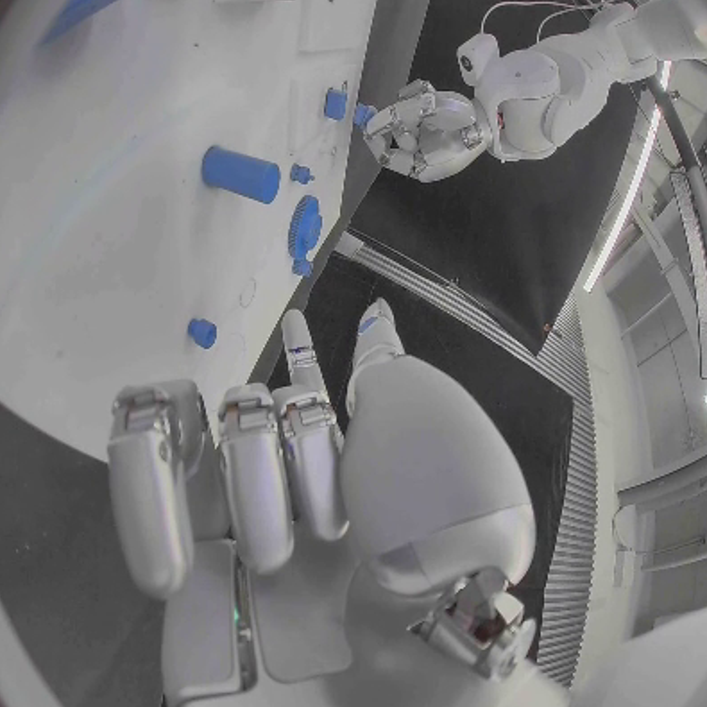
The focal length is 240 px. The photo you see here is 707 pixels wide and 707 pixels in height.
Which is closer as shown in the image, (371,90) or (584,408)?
(371,90)

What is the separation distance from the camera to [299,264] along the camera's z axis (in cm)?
28.0

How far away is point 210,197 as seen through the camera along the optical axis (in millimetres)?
109

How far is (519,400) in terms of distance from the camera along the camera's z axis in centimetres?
92.3

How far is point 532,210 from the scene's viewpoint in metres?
0.739

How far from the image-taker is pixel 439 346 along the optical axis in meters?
0.938

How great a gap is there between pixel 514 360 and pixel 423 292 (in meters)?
0.518

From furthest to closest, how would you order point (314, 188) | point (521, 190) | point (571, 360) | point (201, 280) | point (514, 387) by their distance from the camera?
1. point (571, 360)
2. point (514, 387)
3. point (521, 190)
4. point (314, 188)
5. point (201, 280)

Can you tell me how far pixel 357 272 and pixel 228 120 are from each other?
0.905 metres

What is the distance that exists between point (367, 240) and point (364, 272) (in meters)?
0.243

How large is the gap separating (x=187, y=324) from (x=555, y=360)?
1682 millimetres

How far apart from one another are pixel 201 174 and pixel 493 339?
1.237 meters

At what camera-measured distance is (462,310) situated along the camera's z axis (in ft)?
3.585

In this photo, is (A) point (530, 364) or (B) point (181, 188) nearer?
(B) point (181, 188)

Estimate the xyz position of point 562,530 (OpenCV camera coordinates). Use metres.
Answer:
(0.995, 0.689, 0.764)

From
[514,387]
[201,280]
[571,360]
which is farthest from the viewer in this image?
[571,360]

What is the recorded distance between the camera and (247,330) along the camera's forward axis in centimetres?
23.0

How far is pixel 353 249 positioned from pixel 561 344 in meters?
1.413

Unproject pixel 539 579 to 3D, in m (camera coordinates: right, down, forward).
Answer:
(0.785, 0.783, 0.665)

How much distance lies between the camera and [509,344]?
1.079 meters

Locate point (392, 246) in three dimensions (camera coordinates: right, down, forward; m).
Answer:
(0.188, -0.419, 1.121)

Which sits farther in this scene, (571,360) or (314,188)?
(571,360)

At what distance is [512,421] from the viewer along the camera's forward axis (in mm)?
880
